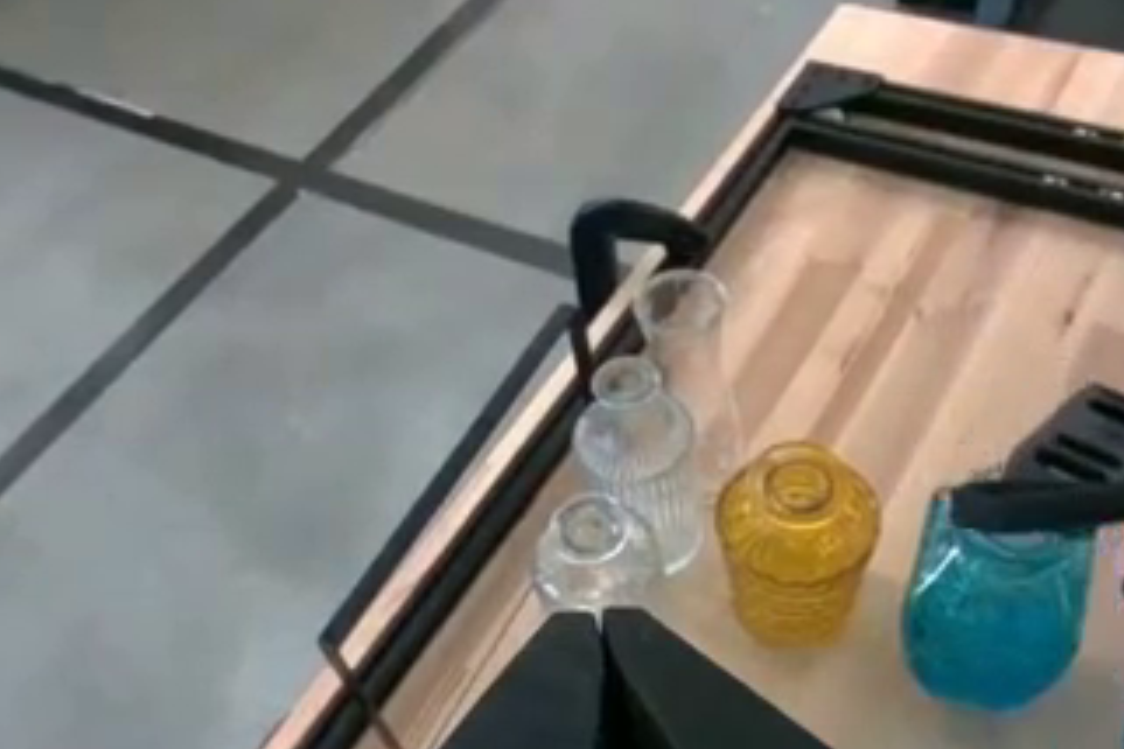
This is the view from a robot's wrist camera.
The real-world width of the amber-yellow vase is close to 6.5cm.
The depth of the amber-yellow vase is 48.8cm.
